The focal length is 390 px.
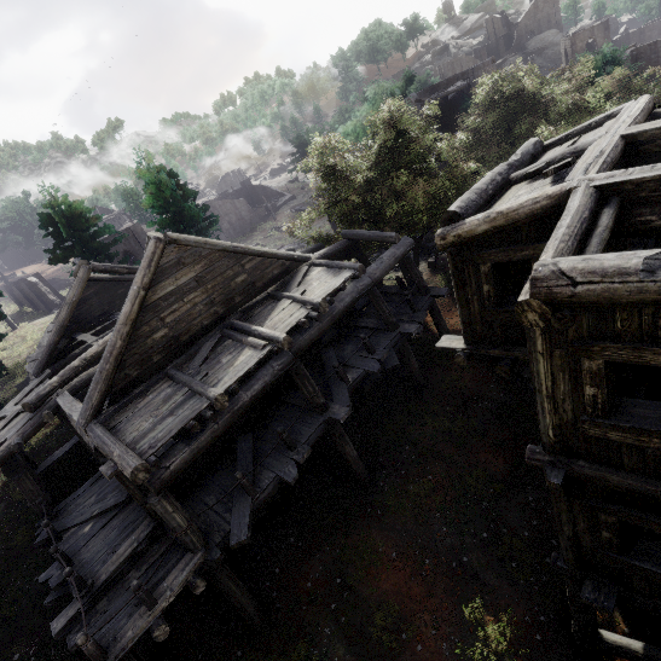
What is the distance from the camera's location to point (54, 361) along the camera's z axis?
16906mm

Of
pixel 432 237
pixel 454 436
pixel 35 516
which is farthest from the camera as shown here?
pixel 432 237

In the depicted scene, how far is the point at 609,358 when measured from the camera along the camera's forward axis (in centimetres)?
428

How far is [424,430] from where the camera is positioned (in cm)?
1328

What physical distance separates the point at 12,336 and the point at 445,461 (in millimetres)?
44030

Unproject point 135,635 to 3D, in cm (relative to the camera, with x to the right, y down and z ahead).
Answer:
(-389, 608, 784)

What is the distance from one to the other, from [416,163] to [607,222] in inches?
571

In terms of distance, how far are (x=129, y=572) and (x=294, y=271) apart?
31.8 feet

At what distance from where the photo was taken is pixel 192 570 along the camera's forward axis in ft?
28.1

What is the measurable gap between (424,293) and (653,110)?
8324 mm

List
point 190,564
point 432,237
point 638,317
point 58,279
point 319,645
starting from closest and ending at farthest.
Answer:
point 638,317, point 190,564, point 319,645, point 432,237, point 58,279

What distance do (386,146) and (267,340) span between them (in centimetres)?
1133

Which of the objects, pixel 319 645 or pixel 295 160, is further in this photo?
pixel 295 160

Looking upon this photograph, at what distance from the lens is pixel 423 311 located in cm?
1465

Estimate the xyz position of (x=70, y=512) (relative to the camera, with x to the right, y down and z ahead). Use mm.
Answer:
(-8322, 5828, 12518)

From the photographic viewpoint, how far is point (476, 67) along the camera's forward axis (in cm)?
2849

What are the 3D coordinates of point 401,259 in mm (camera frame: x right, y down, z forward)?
(2617, -2636, 14161)

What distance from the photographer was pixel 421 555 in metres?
10.5

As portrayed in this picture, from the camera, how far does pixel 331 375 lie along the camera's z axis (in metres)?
11.9

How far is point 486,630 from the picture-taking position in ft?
28.2

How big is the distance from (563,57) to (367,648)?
9450 cm

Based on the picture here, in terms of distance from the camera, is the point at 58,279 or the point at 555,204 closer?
the point at 555,204

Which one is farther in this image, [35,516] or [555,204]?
[35,516]
